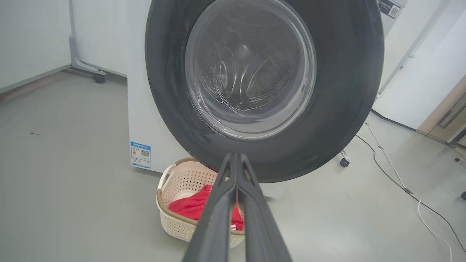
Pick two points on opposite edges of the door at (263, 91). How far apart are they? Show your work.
Actual size ~ 46.4 cm
Opposite edges: (151, 91), (377, 91)
Size in pixels = 377 - 151 = 226 px
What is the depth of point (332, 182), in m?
0.996
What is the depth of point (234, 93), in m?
0.504
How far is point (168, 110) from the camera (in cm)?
44.8
